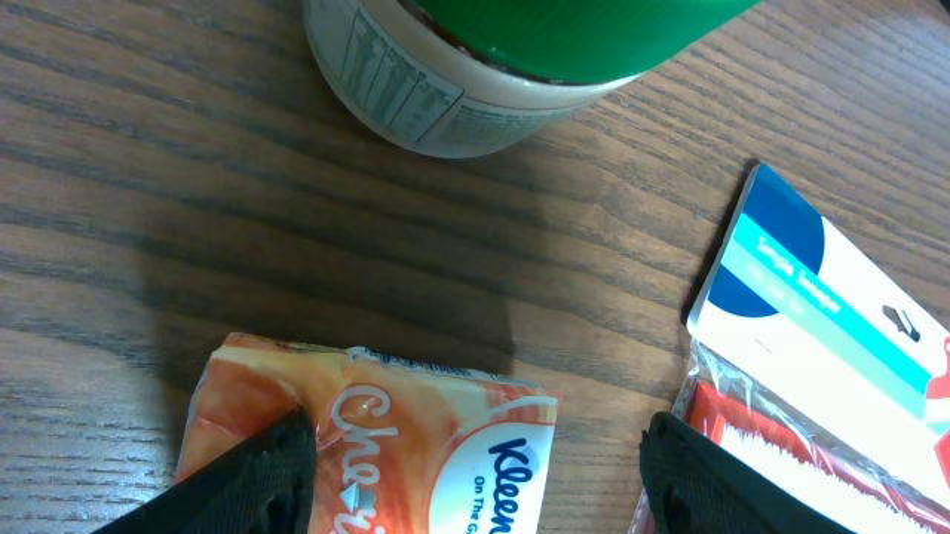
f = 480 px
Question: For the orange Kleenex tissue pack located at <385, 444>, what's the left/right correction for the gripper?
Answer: Left: 0.7 in

